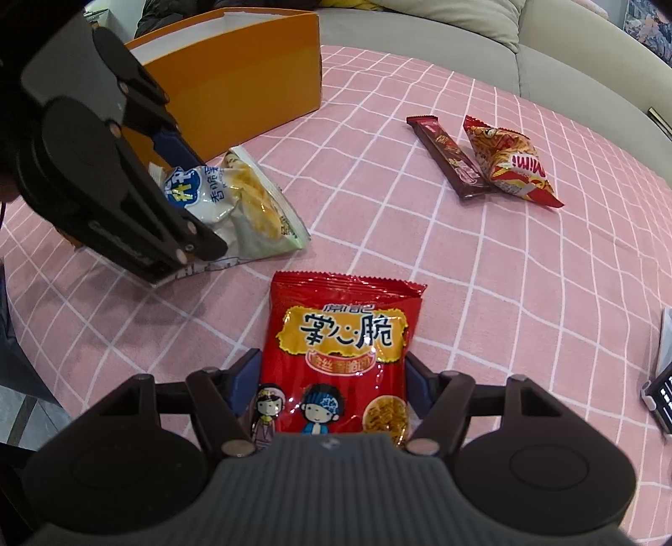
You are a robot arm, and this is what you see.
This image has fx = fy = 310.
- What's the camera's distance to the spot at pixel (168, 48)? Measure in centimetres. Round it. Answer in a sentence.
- From the viewpoint of this photo, the spot at pixel (168, 48) is 29 centimetres away.
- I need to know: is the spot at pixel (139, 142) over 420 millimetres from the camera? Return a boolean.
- false
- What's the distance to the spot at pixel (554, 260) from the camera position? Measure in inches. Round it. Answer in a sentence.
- The range from the camera to the spot at pixel (554, 260) is 8 inches.
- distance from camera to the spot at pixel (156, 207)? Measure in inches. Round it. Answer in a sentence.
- In this image, the depth of the spot at pixel (156, 207) is roughly 5 inches.
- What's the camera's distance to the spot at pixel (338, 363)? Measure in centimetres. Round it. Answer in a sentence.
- Relative to the camera, the spot at pixel (338, 363) sits at a depth of 13 centimetres.
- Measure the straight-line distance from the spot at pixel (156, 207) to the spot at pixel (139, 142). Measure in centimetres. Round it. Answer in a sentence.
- The direct distance between the spot at pixel (156, 207) and the spot at pixel (139, 142) works out to 14 centimetres.
